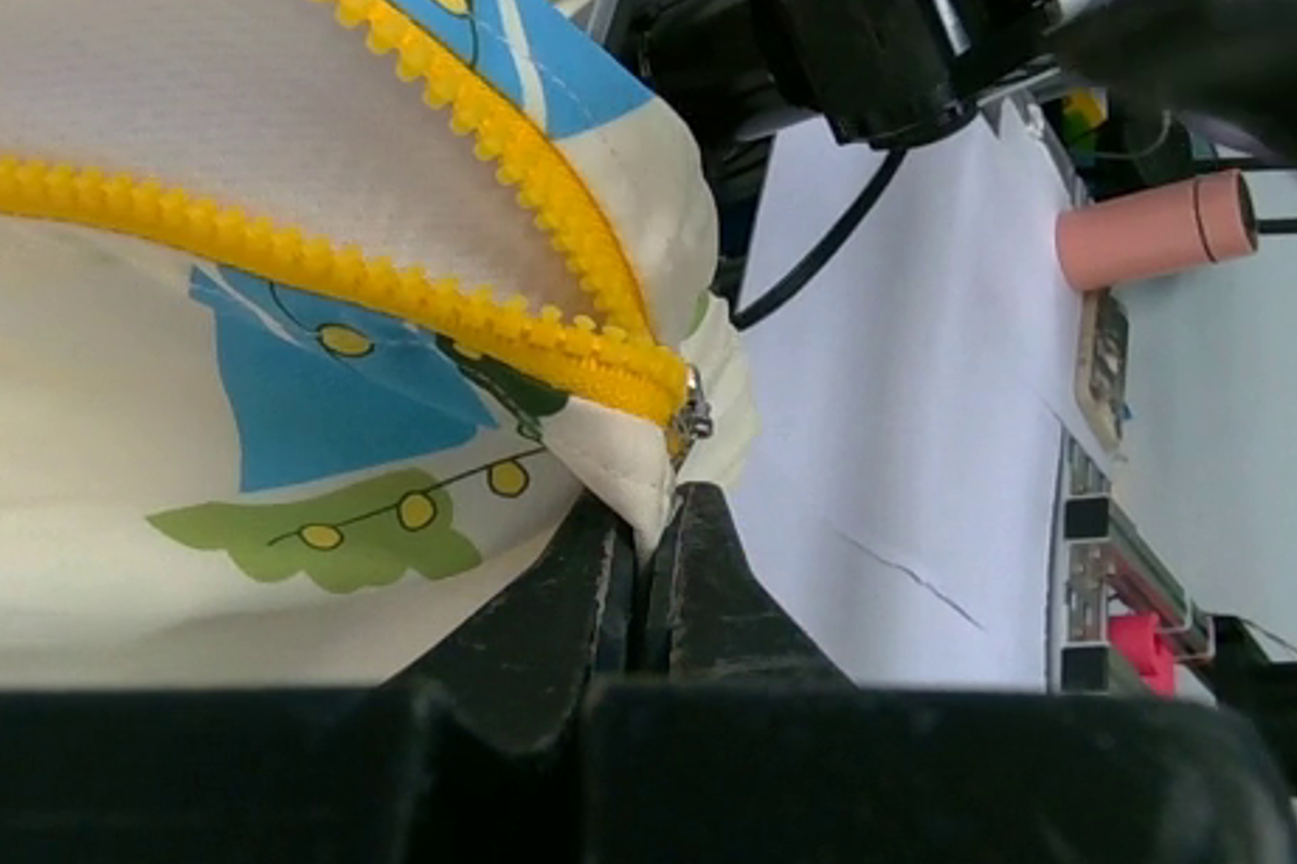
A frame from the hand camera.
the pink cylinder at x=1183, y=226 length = 13.8 cm.
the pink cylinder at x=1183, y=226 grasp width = 6.3 cm.
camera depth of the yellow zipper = 12.7 cm.
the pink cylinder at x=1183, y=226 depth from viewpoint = 80.2 cm.
